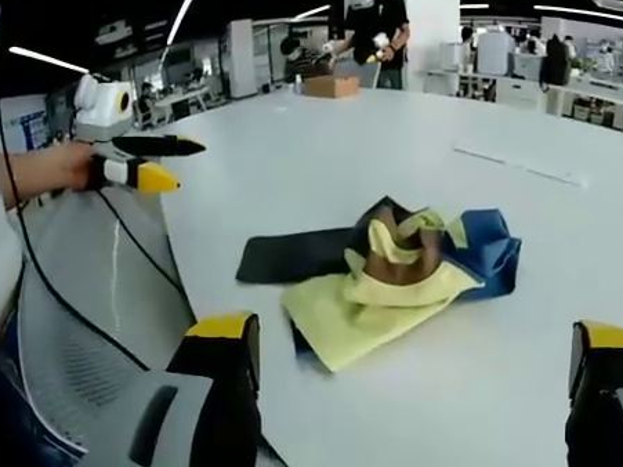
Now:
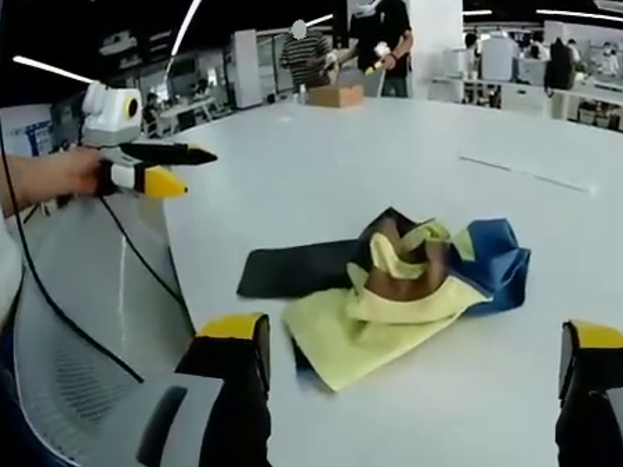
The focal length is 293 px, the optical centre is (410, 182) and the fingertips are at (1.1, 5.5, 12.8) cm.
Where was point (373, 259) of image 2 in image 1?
[371, 244]
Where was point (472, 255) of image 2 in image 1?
[465, 243]
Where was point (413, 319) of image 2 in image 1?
[409, 303]
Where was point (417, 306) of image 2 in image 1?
[413, 289]
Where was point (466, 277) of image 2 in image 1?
[459, 262]
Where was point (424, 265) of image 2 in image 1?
[420, 251]
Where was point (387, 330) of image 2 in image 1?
[383, 313]
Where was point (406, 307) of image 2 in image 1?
[402, 291]
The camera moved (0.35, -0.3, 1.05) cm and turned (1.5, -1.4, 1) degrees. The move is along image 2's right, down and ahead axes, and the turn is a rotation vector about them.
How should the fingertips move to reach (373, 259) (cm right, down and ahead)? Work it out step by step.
Same point in image 1: (371, 244)
Lens distortion: small
Corrected for the turn = (371, 244) rotated by (-1.5, 1.4, -1) degrees = (379, 252)
Parallax in y = 252 - 259 = -7 px, too small to triangulate
Depth ~ 23.3 cm
Right of the camera = (x - centre x) * depth / focal length = (373 - 410) * 23.3 / 293 = -2.9 cm
Down from the camera = (y - centre y) * depth / focal length = (259 - 182) * 23.3 / 293 = 6.1 cm
Offset = (right, down, depth) - fingertips = (-2.9, 6.1, 23.3) - (1.1, 5.5, 12.8) = (-4.0, 0.6, 10.5) cm
Between the fingers? no
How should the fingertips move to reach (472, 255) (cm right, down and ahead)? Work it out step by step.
Same point in image 1: (465, 243)
Lens distortion: small
Corrected for the turn = (465, 243) rotated by (-1.5, 1.4, -1) degrees = (474, 250)
Parallax in y = 250 - 255 = -5 px, too small to triangulate
Depth ~ 25.2 cm
Right of the camera ~ 5.5 cm
Down from the camera ~ 6.5 cm
Offset = (right, down, depth) - fingertips = (5.5, 6.5, 25.2) - (1.1, 5.5, 12.8) = (4.4, 1.0, 12.4) cm
Between the fingers? no
